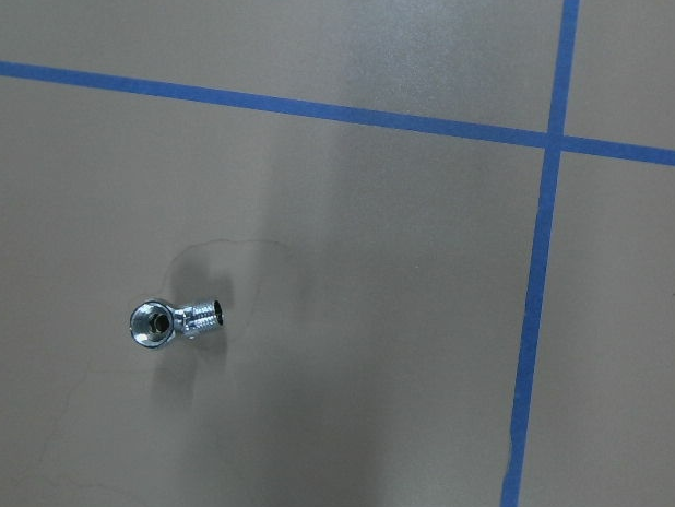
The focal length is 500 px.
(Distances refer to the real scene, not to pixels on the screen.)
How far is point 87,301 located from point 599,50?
0.364 metres

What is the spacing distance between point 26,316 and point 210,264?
124 millimetres

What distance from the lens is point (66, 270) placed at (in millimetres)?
328

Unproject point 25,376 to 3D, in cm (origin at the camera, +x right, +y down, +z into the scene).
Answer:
(-19.9, 7.8, 32.3)

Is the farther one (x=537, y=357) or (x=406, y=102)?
(x=406, y=102)

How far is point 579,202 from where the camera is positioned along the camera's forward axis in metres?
0.311

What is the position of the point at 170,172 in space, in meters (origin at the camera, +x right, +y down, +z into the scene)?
(-0.109, -0.053, 0.330)

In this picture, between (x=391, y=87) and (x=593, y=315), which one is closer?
(x=593, y=315)

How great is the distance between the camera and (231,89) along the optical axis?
0.332m

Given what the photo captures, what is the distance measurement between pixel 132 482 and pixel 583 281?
303mm

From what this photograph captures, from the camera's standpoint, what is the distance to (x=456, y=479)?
30.0 cm

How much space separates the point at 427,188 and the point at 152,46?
208 millimetres

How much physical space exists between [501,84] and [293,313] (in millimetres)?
197

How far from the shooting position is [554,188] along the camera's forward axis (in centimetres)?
31.2

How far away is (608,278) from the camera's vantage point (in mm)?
305

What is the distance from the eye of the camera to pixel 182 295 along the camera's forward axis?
321mm

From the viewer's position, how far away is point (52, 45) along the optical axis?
34.4cm

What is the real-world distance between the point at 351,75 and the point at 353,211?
9.0 cm

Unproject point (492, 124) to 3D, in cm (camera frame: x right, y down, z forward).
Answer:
(9.8, -8.2, 31.9)

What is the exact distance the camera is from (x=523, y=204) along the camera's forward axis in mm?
313
